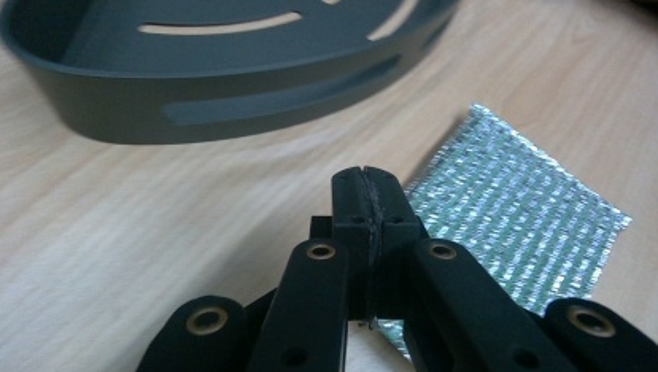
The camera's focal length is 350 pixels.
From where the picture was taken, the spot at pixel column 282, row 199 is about 14.9 centimetres away.
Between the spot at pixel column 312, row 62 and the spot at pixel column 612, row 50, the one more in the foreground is the spot at pixel column 312, row 62.
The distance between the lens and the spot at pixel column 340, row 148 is 16.7 centimetres.
